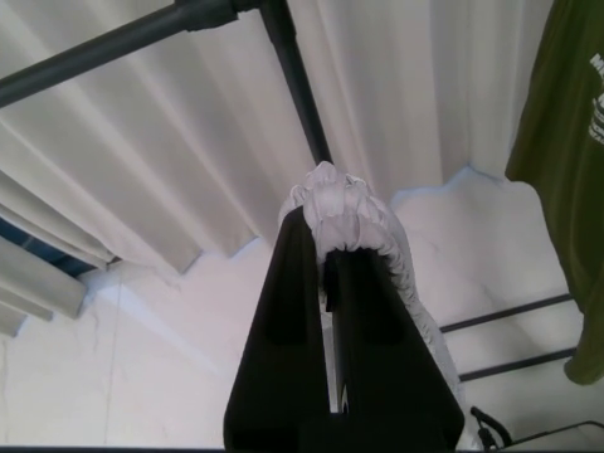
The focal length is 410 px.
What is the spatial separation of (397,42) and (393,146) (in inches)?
14.44

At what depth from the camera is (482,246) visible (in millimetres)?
1335

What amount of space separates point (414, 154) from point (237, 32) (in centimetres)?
71.3

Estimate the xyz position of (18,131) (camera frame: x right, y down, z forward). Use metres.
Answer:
(-0.728, -0.244, 1.005)

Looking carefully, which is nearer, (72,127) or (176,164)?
(72,127)

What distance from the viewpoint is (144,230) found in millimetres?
1398

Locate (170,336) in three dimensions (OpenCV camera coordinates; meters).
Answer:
(-0.481, 0.403, 1.469)

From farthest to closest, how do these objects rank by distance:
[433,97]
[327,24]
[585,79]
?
1. [433,97]
2. [327,24]
3. [585,79]

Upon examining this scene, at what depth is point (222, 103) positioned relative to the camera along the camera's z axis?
3.681ft

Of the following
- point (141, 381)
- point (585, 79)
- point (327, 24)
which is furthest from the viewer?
point (141, 381)

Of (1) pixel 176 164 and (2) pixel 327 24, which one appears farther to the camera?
(1) pixel 176 164

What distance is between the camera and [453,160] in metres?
1.42

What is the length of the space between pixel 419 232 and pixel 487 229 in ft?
0.70

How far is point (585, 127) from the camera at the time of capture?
58.8 centimetres

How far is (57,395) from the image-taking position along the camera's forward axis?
4.808 ft

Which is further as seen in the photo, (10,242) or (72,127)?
(10,242)

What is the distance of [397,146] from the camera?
4.438 feet

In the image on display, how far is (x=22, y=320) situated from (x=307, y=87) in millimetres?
1848

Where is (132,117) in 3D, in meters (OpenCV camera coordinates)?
(-0.452, -0.291, 1.068)

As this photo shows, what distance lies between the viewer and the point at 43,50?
0.88 m

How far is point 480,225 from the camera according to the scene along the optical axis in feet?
4.51

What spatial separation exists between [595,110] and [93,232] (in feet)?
4.75

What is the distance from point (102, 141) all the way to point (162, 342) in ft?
2.45
